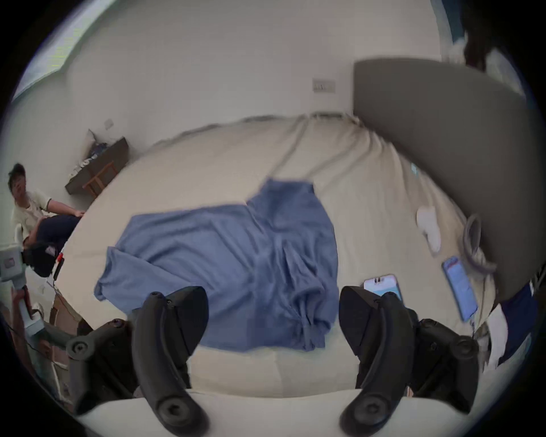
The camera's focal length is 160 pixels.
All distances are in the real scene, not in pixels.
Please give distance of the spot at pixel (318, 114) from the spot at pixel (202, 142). 93.1 cm
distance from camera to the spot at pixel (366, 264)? 28.4 cm
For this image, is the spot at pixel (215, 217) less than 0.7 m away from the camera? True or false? true
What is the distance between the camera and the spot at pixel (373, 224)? 34.3 cm
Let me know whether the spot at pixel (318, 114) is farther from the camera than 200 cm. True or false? false
